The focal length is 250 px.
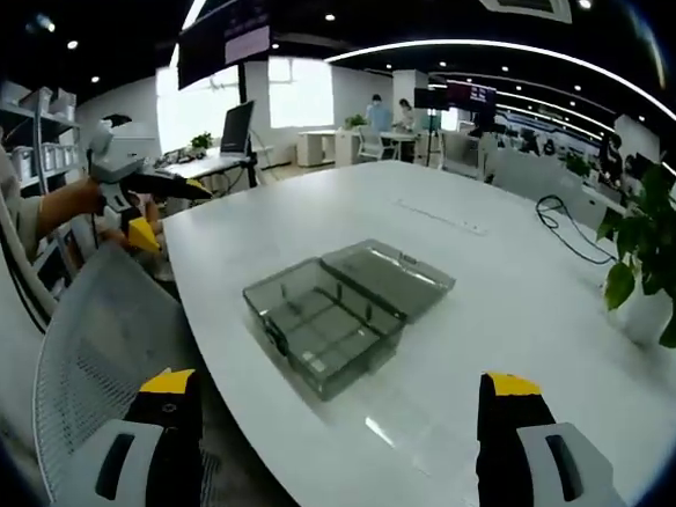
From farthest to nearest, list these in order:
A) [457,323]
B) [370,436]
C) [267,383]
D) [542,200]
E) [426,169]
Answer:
[426,169] > [542,200] > [457,323] > [267,383] > [370,436]

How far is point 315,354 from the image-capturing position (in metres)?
0.253

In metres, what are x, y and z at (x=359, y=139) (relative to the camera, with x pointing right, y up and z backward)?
(0.334, 1.821, -3.598)

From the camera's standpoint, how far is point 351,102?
512.2cm

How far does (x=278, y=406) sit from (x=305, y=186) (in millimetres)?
740

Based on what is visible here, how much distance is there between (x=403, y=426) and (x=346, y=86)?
248.48 inches

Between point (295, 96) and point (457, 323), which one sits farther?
point (295, 96)

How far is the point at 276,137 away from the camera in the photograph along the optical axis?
455.7cm

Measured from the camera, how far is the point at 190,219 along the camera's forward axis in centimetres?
63.9

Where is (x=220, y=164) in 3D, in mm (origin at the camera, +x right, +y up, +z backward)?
(-459, 352, -840)

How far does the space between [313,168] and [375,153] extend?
147.6cm

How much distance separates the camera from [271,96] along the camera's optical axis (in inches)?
164.24

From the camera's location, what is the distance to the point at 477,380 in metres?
0.208

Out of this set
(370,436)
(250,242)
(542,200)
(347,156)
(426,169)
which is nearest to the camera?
(370,436)

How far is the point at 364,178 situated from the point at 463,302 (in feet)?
2.276

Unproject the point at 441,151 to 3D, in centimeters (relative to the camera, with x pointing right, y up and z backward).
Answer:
(97.2, 98.3, -203.2)

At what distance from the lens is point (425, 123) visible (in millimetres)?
3492

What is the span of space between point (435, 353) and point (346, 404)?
117 millimetres

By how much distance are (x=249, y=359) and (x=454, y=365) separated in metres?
0.231

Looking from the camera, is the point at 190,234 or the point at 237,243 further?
the point at 190,234

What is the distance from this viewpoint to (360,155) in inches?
142.68

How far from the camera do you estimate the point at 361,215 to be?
590 millimetres
